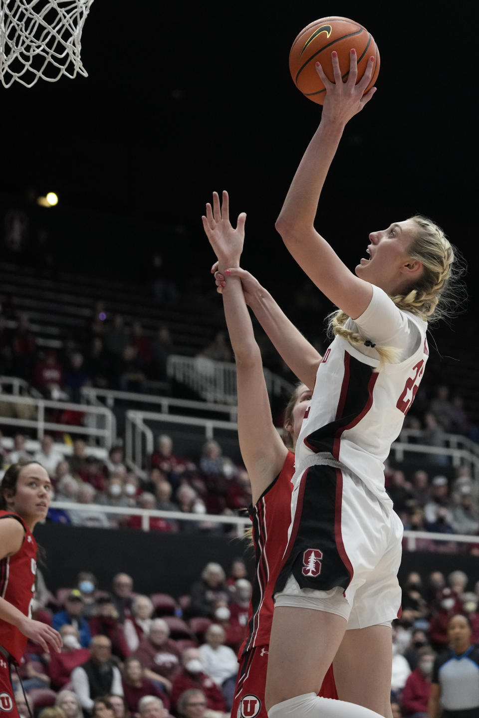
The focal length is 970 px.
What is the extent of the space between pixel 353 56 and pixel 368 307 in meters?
0.77

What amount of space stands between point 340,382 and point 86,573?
285 inches

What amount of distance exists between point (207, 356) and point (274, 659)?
47.0 ft

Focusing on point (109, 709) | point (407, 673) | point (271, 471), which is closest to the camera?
point (271, 471)

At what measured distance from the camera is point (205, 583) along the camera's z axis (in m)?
10.1

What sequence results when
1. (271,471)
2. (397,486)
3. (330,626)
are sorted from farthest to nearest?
(397,486) > (271,471) > (330,626)

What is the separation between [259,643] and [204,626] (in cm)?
649

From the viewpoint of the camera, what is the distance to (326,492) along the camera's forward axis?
279 centimetres

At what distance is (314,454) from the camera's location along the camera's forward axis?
2.89 metres

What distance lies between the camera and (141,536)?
10.6 metres

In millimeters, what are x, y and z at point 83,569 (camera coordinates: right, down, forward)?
(-1624, 2189, 10070)

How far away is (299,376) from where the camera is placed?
3396 millimetres

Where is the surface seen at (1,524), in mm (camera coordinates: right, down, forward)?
(-1002, 697, 4078)

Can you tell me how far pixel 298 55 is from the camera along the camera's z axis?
10.8ft

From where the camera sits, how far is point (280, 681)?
102 inches

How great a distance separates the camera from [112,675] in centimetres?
782

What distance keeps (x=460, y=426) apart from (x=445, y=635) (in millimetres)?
7959

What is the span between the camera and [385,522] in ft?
9.36

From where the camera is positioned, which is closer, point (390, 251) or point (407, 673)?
point (390, 251)

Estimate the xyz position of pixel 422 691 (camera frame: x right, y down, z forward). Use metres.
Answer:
(1.68, 3.05, 8.90)

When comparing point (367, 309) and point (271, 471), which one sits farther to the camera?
point (271, 471)

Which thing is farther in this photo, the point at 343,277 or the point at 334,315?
the point at 334,315

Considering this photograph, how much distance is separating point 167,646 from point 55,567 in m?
1.80
